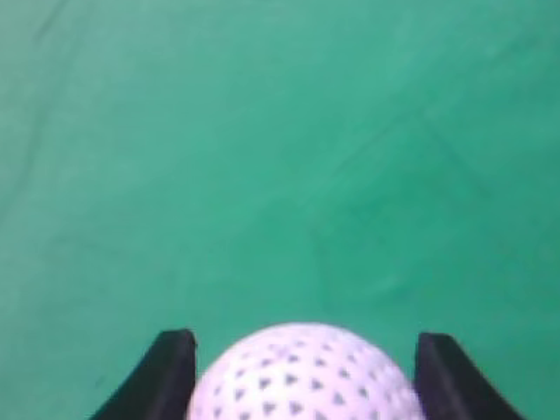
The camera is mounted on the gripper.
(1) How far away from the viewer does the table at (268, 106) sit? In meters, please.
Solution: 0.184 meters.
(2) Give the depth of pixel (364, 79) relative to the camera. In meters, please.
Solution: 0.183 meters.
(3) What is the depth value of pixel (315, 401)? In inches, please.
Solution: 3.7 inches.
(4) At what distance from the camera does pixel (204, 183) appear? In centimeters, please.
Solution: 18.3 centimeters.
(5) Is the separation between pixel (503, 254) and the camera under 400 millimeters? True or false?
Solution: True.
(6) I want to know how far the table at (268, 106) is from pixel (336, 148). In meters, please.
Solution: 0.021 meters.
